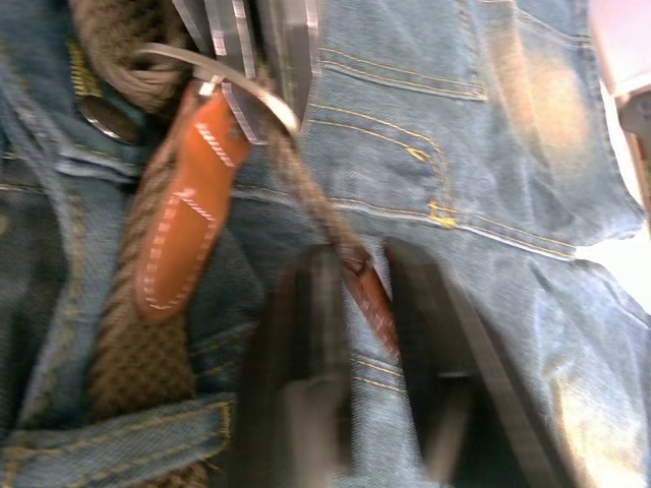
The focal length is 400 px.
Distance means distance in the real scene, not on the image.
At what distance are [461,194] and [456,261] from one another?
0.128ft

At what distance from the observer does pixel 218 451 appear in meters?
0.093

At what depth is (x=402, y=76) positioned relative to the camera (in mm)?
210

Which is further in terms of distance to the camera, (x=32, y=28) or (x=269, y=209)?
(x=269, y=209)

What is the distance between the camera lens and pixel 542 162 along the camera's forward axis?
283 millimetres

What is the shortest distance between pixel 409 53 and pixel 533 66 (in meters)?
0.160

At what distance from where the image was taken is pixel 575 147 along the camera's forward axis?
1.085 feet

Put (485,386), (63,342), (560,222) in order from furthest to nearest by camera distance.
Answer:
(560,222) > (63,342) > (485,386)

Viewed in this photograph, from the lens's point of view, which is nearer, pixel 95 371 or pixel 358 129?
pixel 95 371

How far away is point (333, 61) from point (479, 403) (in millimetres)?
162

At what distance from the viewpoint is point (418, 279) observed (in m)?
0.080

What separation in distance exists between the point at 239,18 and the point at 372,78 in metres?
0.118

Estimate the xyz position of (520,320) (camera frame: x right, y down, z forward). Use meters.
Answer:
(0.110, 0.045, 0.222)

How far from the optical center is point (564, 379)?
0.808 ft

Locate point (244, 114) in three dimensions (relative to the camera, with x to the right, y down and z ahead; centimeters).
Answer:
(-2.0, -3.2, 10.1)

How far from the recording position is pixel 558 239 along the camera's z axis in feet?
0.840

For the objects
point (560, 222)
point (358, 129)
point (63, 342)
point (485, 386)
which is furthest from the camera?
point (560, 222)

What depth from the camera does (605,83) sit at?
44.7cm

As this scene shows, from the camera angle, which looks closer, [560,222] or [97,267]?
[97,267]

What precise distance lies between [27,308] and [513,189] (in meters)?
0.246

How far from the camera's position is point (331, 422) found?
0.061 meters

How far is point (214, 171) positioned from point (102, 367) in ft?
0.174

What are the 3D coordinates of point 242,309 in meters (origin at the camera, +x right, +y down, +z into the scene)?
(-0.025, 0.021, 0.121)
